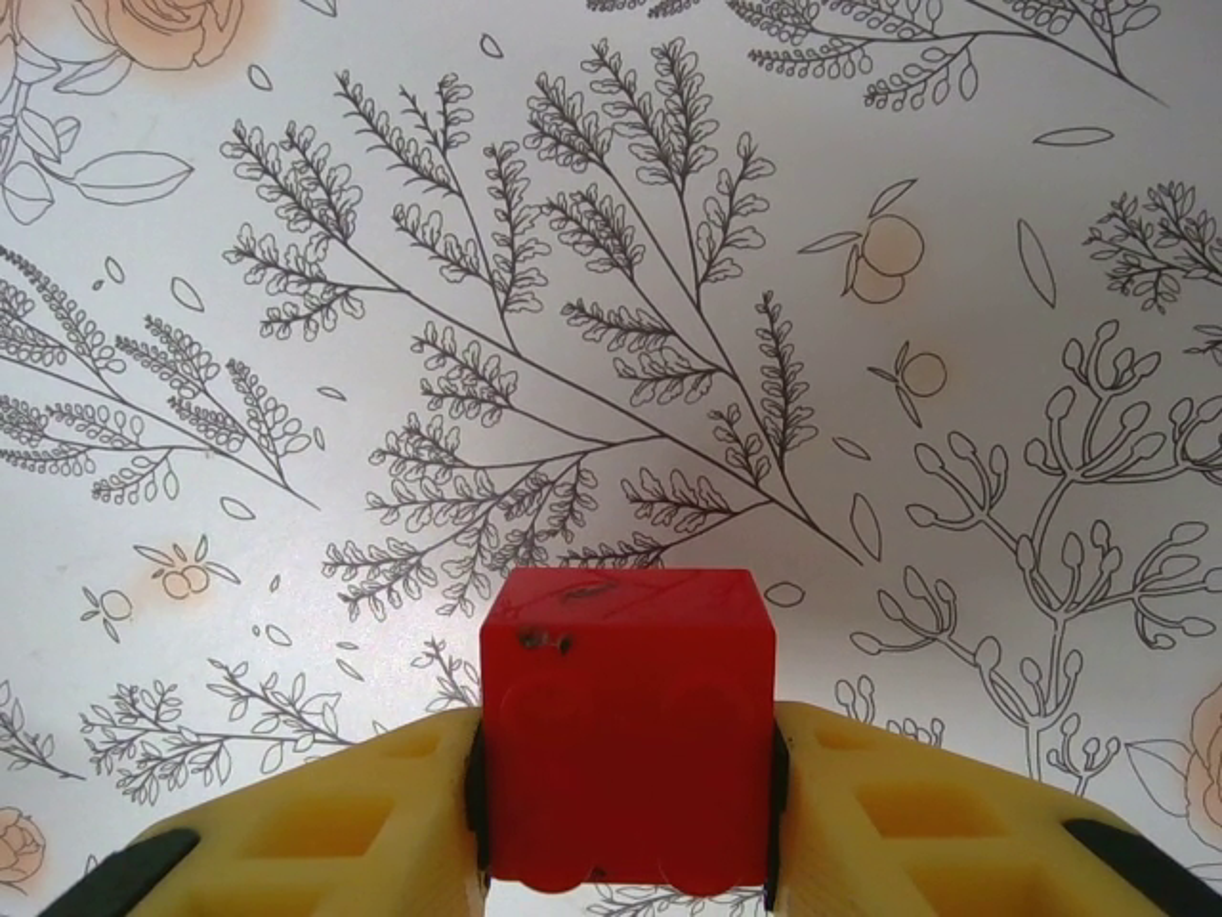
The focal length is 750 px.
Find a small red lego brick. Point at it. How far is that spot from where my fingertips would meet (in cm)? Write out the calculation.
Where the fingertips would meet: at (626, 742), depth ≈ 9.3 cm
Small red lego brick: at (625, 677), depth ≈ 7.9 cm
Ahead = object depth − fingertip depth = 7.9 − 9.3 = -1.4 cm
Right of the fingertips ≈ 0.0 cm
Down from the fingertips ≈ -1.2 cm
Total distance = √(ahead² + right² + down²) = √((-1.4)² + 0.0² + (-1.2)²) = 1.8 cm
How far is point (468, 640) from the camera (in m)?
0.129
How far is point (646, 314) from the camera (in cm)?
11.8
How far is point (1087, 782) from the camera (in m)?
0.126
